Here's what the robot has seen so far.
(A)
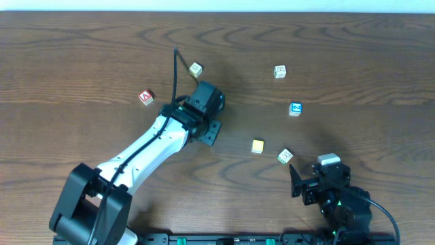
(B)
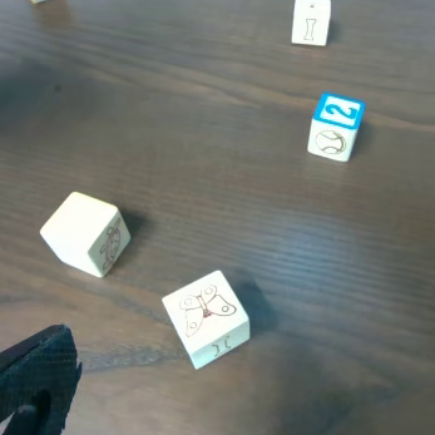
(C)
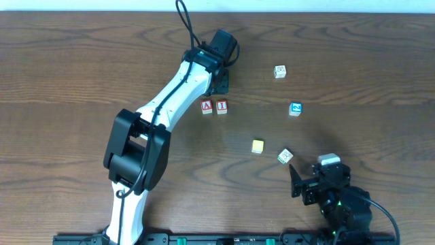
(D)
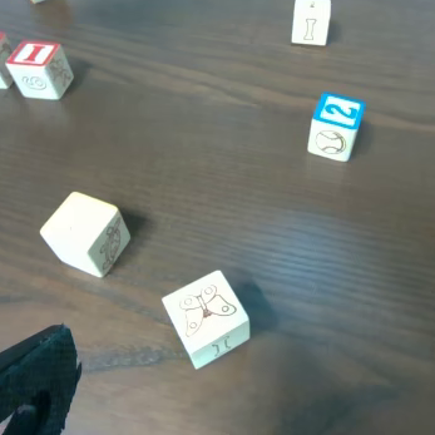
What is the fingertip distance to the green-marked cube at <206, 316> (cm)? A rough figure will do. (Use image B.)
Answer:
9 cm
